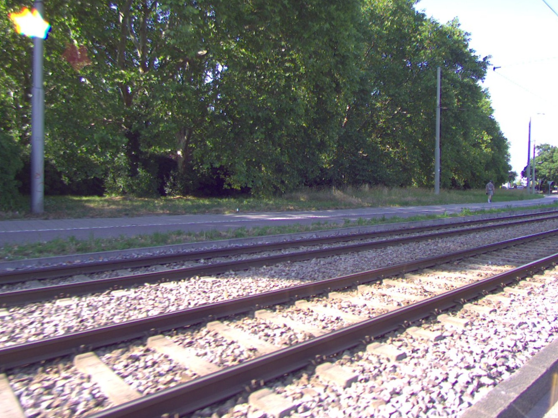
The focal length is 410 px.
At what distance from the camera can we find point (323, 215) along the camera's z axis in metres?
15.6

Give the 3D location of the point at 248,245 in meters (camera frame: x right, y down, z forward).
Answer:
(-0.65, 0.74, 8.68)

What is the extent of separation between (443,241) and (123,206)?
1110 cm

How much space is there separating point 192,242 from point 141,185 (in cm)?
1258

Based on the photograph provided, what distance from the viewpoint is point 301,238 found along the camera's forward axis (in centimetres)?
1091

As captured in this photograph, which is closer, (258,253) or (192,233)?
(258,253)

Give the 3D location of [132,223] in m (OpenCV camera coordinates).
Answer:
(-4.02, 0.39, 11.17)

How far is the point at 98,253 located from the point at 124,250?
1.64 feet

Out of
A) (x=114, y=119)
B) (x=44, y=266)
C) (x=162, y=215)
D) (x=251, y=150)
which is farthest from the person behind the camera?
(x=251, y=150)

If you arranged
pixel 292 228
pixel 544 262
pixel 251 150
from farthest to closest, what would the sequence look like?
pixel 251 150, pixel 292 228, pixel 544 262

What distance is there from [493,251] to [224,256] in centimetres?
605

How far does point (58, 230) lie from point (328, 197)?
16.2 m

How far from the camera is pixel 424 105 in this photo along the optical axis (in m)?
41.8

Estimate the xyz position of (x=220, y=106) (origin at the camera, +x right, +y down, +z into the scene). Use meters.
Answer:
(-3.19, -5.44, 22.34)

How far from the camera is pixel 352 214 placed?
637 inches

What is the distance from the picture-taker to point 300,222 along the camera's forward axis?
484 inches

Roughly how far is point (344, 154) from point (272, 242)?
26871 mm

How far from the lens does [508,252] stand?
9264mm

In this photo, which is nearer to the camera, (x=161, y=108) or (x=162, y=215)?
(x=162, y=215)

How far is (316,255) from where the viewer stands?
7841 millimetres

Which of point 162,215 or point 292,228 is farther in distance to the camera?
point 162,215

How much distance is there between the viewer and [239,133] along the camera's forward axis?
1866 centimetres

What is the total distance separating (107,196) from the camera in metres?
20.0
